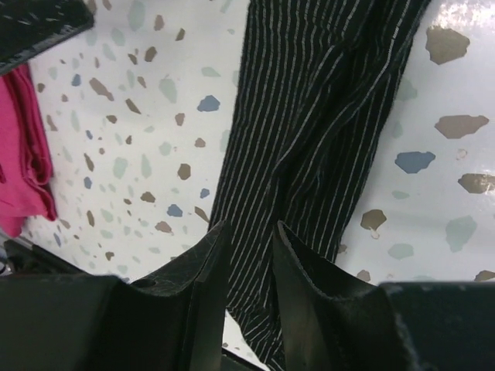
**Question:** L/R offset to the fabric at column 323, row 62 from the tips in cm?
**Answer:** right by 3.5

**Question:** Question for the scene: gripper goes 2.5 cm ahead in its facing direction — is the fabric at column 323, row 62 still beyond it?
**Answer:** Yep.

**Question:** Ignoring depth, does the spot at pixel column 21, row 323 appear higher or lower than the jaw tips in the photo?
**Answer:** Lower.

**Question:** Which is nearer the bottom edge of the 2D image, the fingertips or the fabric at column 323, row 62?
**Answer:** The fingertips.

